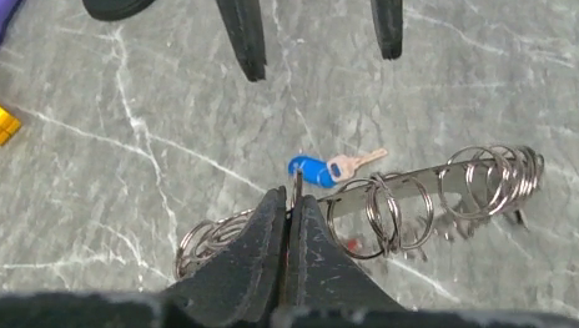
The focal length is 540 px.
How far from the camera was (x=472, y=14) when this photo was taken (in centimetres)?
50.3

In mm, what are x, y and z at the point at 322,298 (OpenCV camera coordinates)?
(5, 20, 80)

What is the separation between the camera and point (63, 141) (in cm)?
57.4

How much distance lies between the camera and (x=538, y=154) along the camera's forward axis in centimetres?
41.9

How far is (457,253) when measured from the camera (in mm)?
402

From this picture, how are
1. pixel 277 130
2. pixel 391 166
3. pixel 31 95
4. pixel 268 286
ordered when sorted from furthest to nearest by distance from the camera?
pixel 31 95, pixel 277 130, pixel 391 166, pixel 268 286

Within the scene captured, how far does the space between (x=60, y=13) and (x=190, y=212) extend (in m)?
0.363

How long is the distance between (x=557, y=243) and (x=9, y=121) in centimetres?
54.2

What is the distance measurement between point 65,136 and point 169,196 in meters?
0.156

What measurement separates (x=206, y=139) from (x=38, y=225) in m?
0.181

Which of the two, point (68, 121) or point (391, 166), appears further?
point (68, 121)

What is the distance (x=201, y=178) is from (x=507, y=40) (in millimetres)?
308

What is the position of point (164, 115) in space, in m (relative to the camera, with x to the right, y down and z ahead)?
(-0.126, -0.049, 0.551)

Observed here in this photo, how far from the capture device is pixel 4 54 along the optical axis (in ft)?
2.208

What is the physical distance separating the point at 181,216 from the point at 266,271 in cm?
40.7

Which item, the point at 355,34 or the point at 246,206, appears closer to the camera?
the point at 246,206

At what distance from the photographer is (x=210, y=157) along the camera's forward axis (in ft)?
1.671

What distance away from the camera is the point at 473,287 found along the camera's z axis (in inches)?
15.25

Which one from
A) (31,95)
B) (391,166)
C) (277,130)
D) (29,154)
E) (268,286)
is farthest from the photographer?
(31,95)

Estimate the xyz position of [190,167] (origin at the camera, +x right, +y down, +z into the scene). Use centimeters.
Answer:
(-9.2, 0.3, 51.1)

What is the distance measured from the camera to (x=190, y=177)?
506 millimetres

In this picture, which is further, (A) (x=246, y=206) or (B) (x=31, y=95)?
(B) (x=31, y=95)

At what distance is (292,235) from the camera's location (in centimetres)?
11.4
